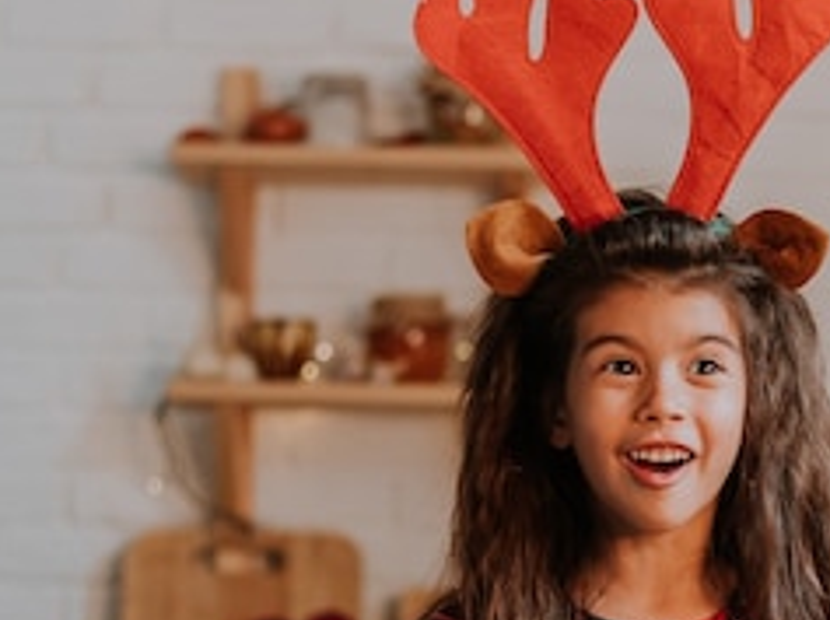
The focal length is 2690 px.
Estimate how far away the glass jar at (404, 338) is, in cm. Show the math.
Edges: (410, 293), (410, 383)
Actual size ~ 11.9 cm
Size in pixels = 383 - 293 = 90 px
Distance = focal length * actual size / size in pixels = 2690 * 11.9 / 90 = 355.7 cm
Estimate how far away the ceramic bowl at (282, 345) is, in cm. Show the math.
Edges: (237, 341), (319, 341)
Actual size ~ 10.7 cm
Size in pixels = 319 - 237 = 82 px
Distance = focal length * actual size / size in pixels = 2690 * 10.7 / 82 = 351.0 cm
